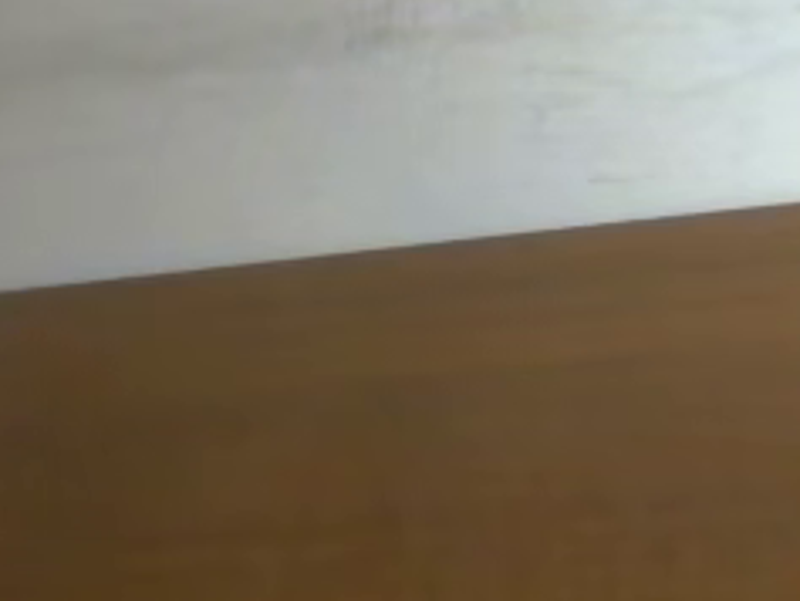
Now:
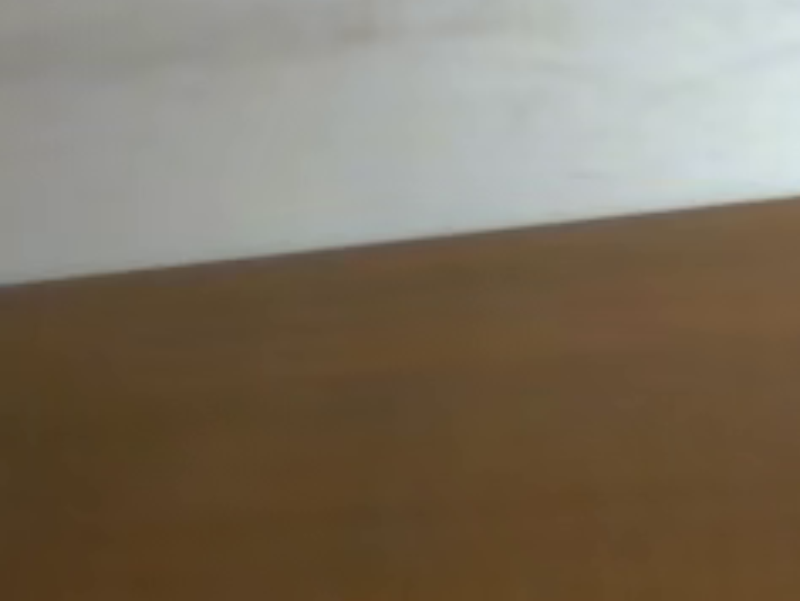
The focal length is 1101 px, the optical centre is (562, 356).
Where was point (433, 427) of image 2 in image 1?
[453, 430]
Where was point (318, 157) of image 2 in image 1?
[338, 161]
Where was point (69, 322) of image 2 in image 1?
[90, 325]
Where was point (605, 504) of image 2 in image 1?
[625, 508]
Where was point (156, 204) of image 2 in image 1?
[177, 208]
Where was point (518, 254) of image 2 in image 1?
[537, 258]
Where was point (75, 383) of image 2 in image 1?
[97, 385]
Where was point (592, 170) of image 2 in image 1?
[611, 174]
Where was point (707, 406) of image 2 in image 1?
[727, 410]
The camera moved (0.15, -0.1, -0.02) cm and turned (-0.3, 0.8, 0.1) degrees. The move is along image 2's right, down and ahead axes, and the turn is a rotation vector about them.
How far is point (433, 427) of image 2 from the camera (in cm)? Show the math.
Same point in image 1: (453, 430)
Lens distortion: small
Corrected for the turn = (453, 430) rotated by (0.3, -0.8, -0.1) degrees = (438, 425)
Shift in x = 438 − 433 = 5 px, too small to triangulate
Depth by eye ≈ 45.7 cm
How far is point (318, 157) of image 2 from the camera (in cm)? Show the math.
Same point in image 1: (338, 161)
Lens distortion: small
Corrected for the turn = (338, 161) rotated by (0.3, -0.8, -0.1) degrees = (321, 155)
Shift in x = 321 − 318 = 3 px, too small to triangulate
Depth by eye ≈ 61.6 cm
